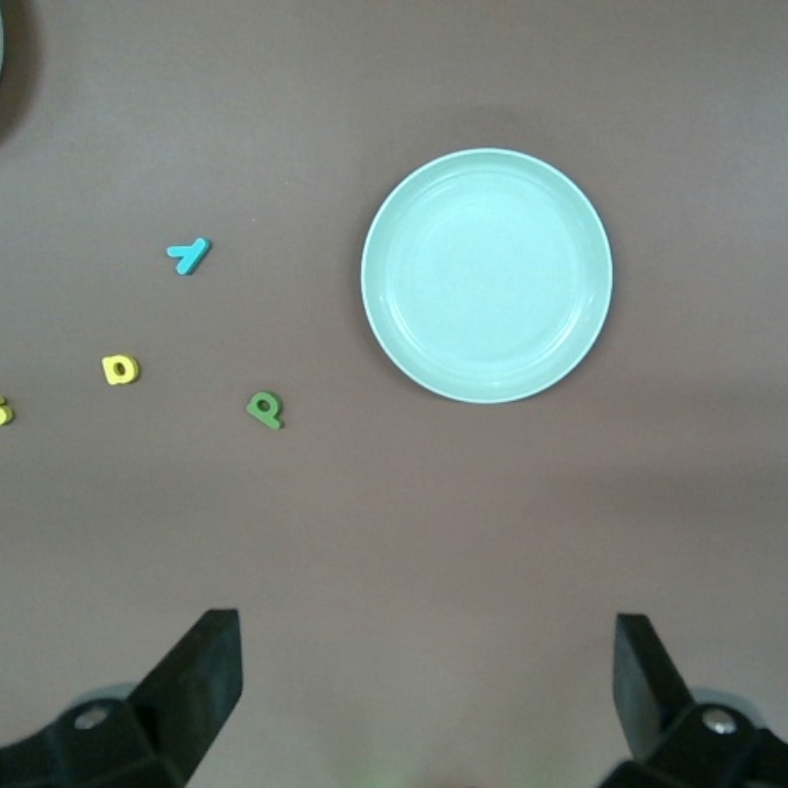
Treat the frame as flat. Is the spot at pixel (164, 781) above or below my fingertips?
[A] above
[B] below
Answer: [B] below
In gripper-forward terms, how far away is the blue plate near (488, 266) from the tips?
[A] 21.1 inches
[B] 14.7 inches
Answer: [B] 14.7 inches
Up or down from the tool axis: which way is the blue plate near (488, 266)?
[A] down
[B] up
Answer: [B] up
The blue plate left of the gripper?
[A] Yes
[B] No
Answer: [B] No
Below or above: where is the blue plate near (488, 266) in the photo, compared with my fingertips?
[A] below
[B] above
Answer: [B] above
